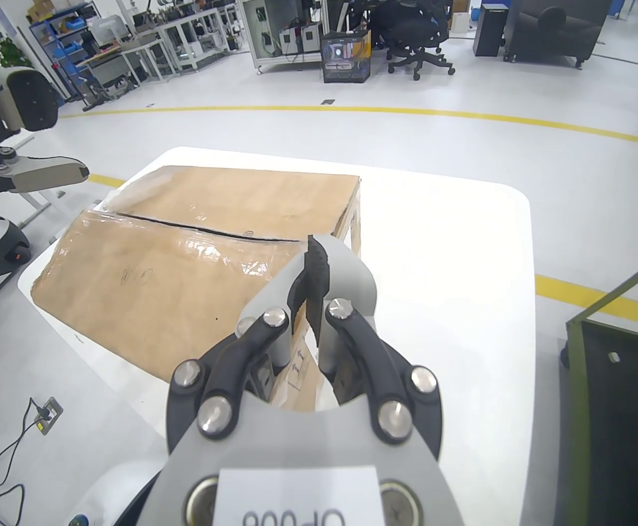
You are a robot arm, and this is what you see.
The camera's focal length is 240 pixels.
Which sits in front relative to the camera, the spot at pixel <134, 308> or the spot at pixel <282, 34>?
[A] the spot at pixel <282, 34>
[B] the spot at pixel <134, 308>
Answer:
[B] the spot at pixel <134, 308>
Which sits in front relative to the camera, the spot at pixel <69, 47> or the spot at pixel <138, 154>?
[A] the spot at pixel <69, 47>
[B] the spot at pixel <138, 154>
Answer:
[B] the spot at pixel <138, 154>
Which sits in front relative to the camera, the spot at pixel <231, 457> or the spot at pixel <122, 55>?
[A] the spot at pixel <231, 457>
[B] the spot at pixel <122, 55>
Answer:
[A] the spot at pixel <231, 457>
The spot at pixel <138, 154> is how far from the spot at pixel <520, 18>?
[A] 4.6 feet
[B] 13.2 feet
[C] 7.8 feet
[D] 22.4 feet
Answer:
[B] 13.2 feet
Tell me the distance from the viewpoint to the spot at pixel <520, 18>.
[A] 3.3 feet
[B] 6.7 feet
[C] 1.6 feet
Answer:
[B] 6.7 feet
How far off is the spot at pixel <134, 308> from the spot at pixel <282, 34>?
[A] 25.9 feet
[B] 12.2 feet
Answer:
[B] 12.2 feet
